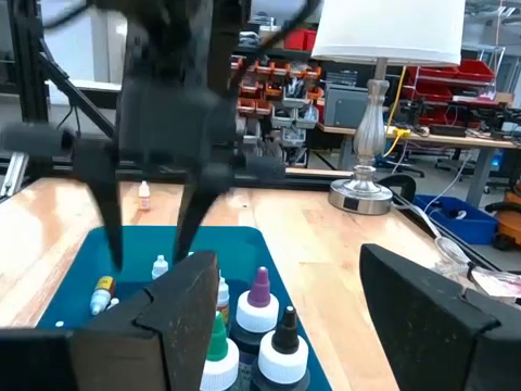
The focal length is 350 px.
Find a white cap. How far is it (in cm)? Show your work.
Position in the image: (282, 367)
Edge pixels: (258, 354), (306, 363)
Span in the image = √((306 − 258)² + (363 − 354)²) = 49 px
True span ≈ 2.7 cm
Distance = focal length × true span / span in the image = 350 × 2.7 / 49 = 19.3 cm
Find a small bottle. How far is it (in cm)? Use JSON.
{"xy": [104, 289], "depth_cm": 35.8}
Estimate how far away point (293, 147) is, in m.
2.286
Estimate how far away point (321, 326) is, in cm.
36.4
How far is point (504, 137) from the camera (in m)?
2.523
